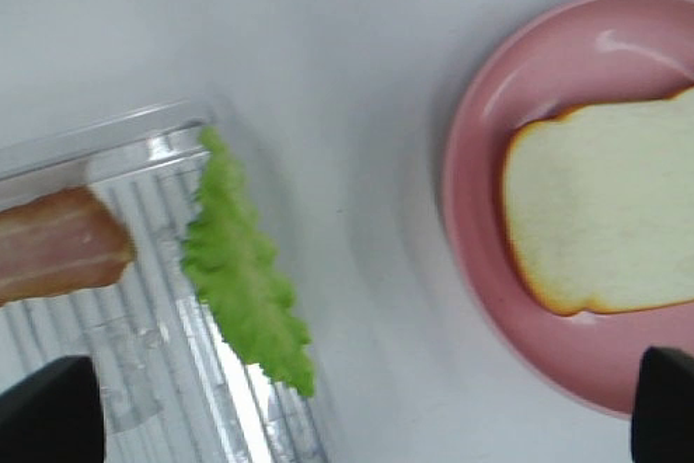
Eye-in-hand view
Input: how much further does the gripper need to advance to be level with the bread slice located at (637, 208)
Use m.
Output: Approximately 0.209 m
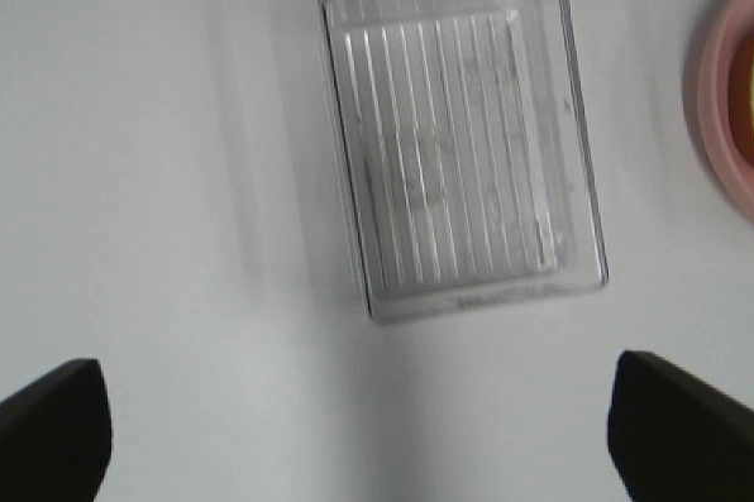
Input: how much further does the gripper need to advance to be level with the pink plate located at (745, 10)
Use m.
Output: Approximately 0.294 m
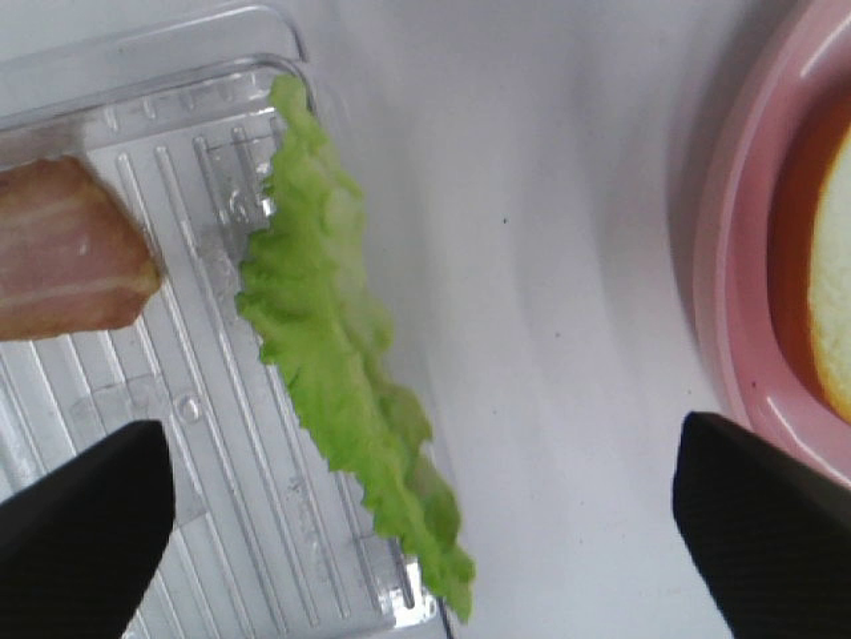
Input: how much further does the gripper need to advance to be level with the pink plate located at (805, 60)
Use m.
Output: Approximately 0.092 m
